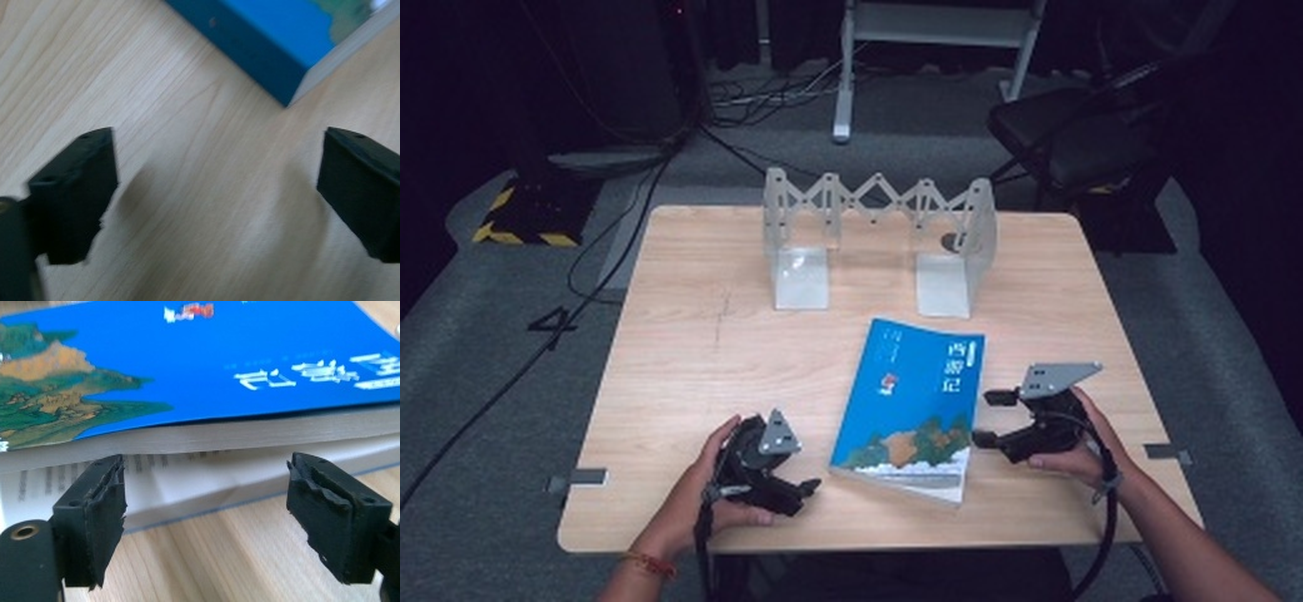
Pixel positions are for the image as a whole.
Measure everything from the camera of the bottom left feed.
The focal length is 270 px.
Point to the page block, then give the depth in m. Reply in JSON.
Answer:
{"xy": [200, 457], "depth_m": 0.138}

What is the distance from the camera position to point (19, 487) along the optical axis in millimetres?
128

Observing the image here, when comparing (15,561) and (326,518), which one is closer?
(15,561)

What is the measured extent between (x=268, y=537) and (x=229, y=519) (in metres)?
0.020

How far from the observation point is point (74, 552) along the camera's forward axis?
0.065 m

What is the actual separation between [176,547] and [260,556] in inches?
1.59

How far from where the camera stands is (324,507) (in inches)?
3.06

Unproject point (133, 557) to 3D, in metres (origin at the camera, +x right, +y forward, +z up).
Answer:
(-0.032, 0.129, -0.051)

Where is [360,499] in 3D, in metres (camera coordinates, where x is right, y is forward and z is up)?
(0.038, 0.067, -0.012)

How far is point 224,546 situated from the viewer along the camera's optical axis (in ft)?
0.439

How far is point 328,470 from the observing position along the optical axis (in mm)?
83

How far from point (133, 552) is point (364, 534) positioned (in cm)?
10.0

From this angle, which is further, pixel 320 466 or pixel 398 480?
pixel 398 480

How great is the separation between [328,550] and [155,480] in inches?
3.15

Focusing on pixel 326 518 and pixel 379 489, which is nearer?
pixel 326 518

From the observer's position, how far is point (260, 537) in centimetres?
13.6

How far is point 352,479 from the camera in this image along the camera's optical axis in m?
0.077

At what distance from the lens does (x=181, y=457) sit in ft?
0.452
